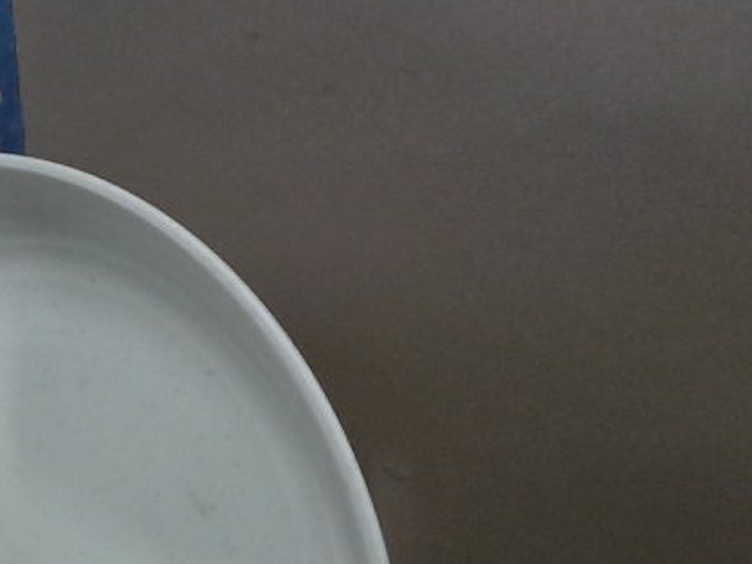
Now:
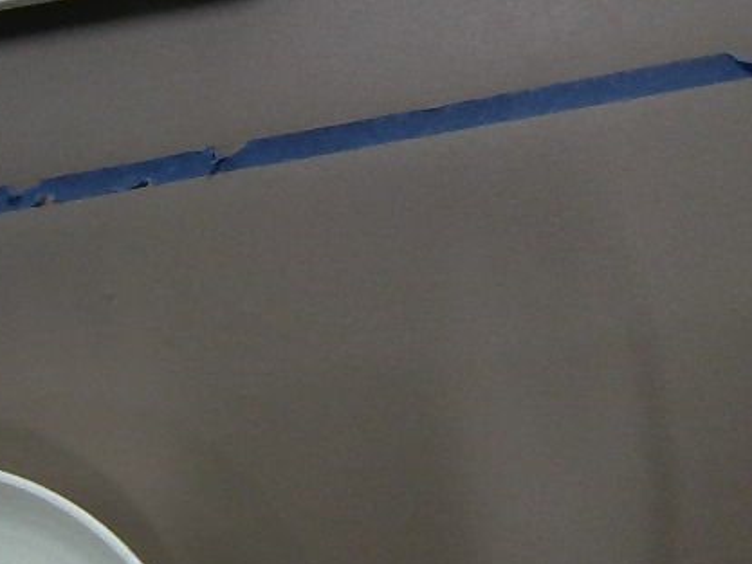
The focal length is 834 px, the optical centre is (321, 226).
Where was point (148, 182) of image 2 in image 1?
out of view
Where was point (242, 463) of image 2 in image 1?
[427, 242]
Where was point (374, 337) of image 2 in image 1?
[611, 75]
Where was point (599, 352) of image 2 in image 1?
out of view
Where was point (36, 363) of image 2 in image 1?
[164, 119]
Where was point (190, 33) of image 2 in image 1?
out of view
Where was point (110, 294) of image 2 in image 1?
[256, 31]
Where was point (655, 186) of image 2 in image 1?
out of view
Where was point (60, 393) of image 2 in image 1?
[193, 156]
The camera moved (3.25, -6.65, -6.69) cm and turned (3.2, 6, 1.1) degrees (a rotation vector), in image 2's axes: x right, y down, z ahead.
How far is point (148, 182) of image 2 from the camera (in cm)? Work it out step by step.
In image 1: out of view, so can't triangulate
Estimated depth ≈ 30.4 cm
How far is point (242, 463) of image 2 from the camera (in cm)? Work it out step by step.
In image 1: (427, 242)
Lens distortion: small
Without the rotation = (427, 242) rotated by (-3.2, -6, -1.1) degrees = (340, 287)
Shift in y = 287 - 463 = -176 px
Pixels from centre = 287 - 226 = 61 px
Depth = (focal length × move down - pixels from centre × move ahead) / shift = (834 × (-6.65) - 61 × (-6.69)) / (-176) = (-5546.1 - (-408.09)) / (-176) = -5138.01 / (-176) = 29.2 cm
